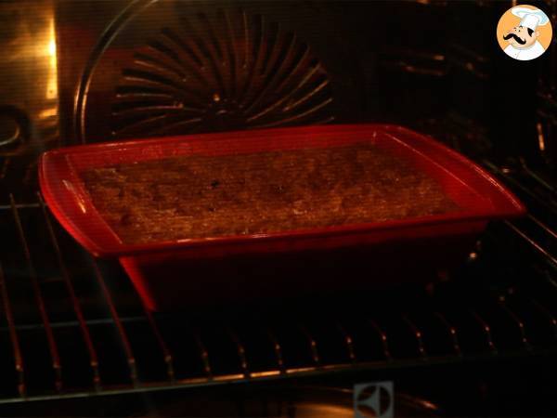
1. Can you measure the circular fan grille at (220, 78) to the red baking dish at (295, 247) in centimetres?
roughly 15.1cm
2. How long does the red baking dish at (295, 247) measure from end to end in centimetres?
I'd guess 29.7cm.
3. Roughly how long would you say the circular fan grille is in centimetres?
Somewhere around 14.6cm.
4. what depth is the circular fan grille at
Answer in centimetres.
Close to 85.5cm.
